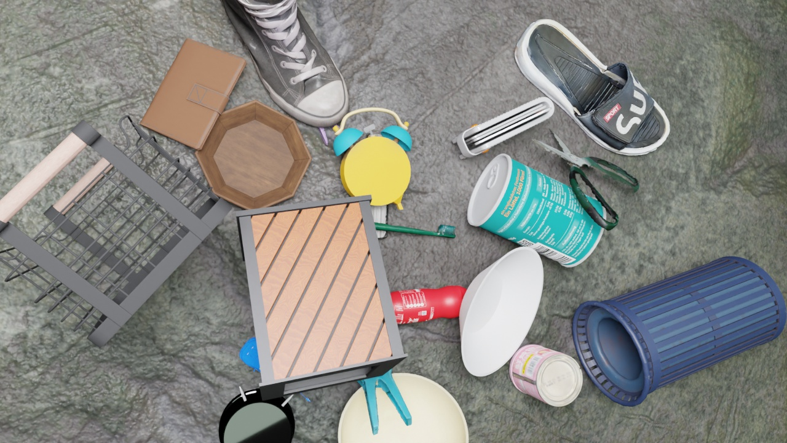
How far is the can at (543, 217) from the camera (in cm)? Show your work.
Edge pixels: (476, 182), (598, 244)
True size parallel to the image plane: about 17.8 cm
Apparent size = sqrt((598 - 476)^2 + (244 - 182)^2) = 137 px
Focal length: about 560 px
Distance = focal length * true size / apparent size = 560 * 17.8 / 137 = 72.8 cm
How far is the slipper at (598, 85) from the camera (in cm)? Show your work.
Edge pixels: (527, 27), (657, 148)
True size parallel to the image plane: about 25.0 cm
Apparent size = sqrt((657 - 527)^2 + (148 - 27)^2) = 178 px
Distance = focal length * true size / apparent size = 560 * 25.0 / 178 = 78.7 cm
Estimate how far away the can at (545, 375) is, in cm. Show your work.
Edge pixels: (511, 358), (581, 389)
True size parallel to the image plane: about 10.0 cm
Apparent size = sqrt((581 - 511)^2 + (389 - 358)^2) = 77 px
Distance = focal length * true size / apparent size = 560 * 10.0 / 77 = 72.7 cm
